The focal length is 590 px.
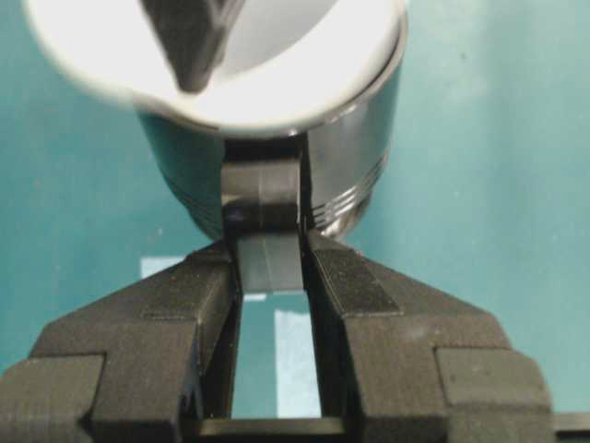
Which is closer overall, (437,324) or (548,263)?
(437,324)

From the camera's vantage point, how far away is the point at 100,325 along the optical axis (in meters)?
0.086

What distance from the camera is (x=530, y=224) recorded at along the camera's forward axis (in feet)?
0.769

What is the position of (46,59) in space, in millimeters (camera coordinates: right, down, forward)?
(-102, -68, 251)

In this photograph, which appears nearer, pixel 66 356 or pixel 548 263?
pixel 66 356

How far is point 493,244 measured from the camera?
0.766ft

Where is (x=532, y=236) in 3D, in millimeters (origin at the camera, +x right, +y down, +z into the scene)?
(99, 8, 234)

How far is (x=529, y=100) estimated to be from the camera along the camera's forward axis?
0.243 meters

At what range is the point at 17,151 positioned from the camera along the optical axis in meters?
0.245

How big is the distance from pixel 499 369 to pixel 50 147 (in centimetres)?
21.6

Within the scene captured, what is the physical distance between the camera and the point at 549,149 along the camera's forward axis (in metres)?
0.240

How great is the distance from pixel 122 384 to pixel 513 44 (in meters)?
0.229

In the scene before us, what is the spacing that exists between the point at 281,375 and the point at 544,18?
18.5 cm

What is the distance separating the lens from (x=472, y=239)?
0.234 metres

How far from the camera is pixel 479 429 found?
69 millimetres

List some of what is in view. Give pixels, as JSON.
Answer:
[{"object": "holder", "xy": [355, 157]}]

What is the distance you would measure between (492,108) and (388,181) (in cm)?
5.4
